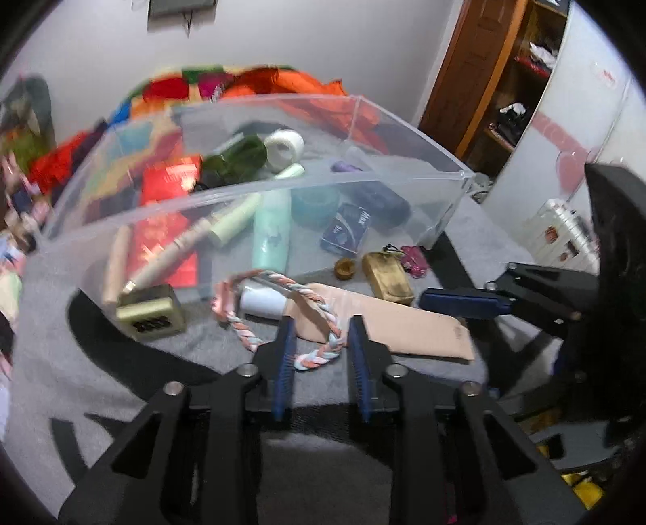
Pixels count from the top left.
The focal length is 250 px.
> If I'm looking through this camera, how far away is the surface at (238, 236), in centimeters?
11.0
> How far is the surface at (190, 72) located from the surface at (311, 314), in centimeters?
88.7
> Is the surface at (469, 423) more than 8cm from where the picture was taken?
No.
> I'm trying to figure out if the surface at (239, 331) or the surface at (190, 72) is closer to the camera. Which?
surface at (239, 331)
